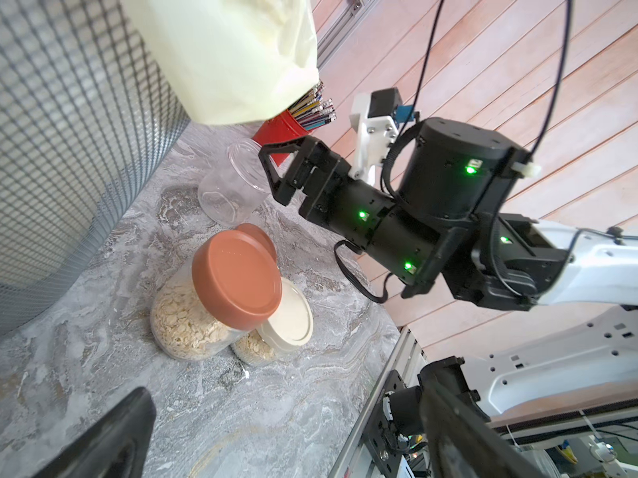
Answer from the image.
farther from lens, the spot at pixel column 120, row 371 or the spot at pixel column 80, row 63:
the spot at pixel column 120, row 371
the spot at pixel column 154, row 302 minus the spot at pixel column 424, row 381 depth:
-21.0 cm
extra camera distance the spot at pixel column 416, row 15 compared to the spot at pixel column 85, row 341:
48.3 cm
